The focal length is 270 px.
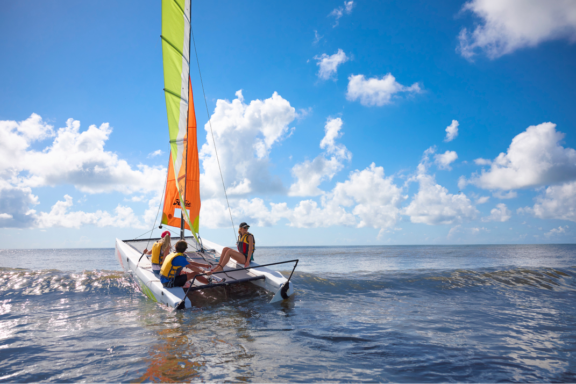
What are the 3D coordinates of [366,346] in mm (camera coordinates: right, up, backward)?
(1089, -2140, -3797)

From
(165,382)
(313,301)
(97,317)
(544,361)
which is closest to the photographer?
(165,382)

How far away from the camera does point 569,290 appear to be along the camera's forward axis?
8.48 meters

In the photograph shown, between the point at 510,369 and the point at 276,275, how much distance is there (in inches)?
176

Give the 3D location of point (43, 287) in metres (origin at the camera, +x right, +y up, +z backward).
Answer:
(-7.48, -2.92, -8.39)

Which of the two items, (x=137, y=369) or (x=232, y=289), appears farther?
(x=232, y=289)

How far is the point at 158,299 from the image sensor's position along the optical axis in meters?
5.93

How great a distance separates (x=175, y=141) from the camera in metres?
8.46

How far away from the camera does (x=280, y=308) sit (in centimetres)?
574

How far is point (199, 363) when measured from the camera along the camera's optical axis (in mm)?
3189

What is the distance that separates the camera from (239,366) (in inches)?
124

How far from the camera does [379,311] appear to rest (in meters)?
5.85

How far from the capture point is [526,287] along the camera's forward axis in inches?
347

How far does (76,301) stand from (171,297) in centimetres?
355

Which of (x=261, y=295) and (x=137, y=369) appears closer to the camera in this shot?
(x=137, y=369)

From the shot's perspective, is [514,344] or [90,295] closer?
[514,344]

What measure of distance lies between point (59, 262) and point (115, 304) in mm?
21249

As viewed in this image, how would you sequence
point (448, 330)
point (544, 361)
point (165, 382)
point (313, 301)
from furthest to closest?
point (313, 301)
point (448, 330)
point (544, 361)
point (165, 382)

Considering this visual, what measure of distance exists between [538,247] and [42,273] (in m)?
73.9

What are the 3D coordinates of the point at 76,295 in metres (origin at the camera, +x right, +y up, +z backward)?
(-5.85, -2.86, -7.58)

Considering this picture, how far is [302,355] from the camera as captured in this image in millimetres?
3473

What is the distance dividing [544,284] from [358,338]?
9.17m

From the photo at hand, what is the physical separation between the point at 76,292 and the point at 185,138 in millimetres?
5443
